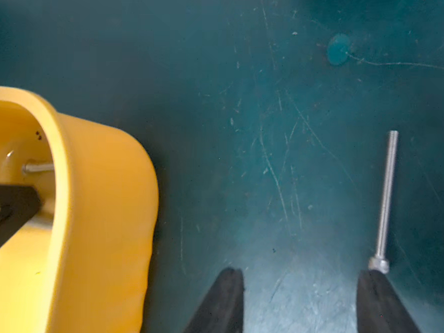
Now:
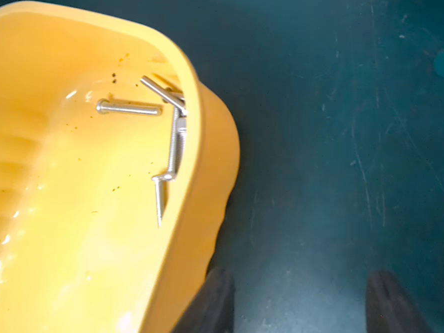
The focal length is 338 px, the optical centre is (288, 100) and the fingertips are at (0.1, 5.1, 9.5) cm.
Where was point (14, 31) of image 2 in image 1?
out of view
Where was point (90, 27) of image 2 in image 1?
out of view
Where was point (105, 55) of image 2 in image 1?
[17, 117]
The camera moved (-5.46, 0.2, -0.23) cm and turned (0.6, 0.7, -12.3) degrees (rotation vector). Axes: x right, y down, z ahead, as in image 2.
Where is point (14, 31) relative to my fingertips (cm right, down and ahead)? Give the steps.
Same point in image 1: out of view, so can't triangulate
Depth by eye ≈ 19.2 cm
Right of the camera ≈ -15.7 cm
Down from the camera ≈ -3.6 cm
Offset = (right, down, depth) − fingertips = (-15.7, -3.6, 19.2) − (0.1, 5.1, 9.5) = (-15.8, -8.7, 9.7) cm
Would the fingertips close on that exact spot? no
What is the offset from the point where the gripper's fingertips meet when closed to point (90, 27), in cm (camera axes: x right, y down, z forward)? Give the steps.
Same point in image 1: out of view, so can't triangulate
Depth by eye ≈ 15.5 cm
Right of the camera ≈ -9.2 cm
Down from the camera ≈ -3.1 cm
Offset = (right, down, depth) − fingertips = (-9.2, -3.1, 15.5) − (0.1, 5.1, 9.5) = (-9.3, -8.2, 6.0) cm
Would the fingertips close on that exact spot? no
